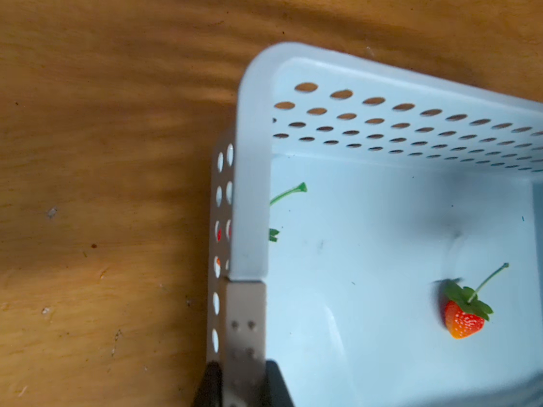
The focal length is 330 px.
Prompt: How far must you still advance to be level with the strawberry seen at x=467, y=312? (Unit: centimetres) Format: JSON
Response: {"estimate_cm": 9.0}

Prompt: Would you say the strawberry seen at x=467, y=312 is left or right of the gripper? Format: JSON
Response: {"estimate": "right"}

